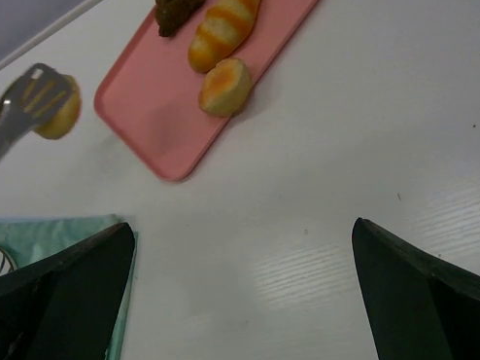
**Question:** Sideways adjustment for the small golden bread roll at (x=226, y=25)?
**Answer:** left: 2.5 centimeters

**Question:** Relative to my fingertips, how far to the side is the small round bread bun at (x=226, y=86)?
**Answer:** left: 2.3 centimeters

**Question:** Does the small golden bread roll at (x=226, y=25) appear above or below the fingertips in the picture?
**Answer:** above

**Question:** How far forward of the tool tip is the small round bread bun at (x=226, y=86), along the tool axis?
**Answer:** ~24.0 centimeters

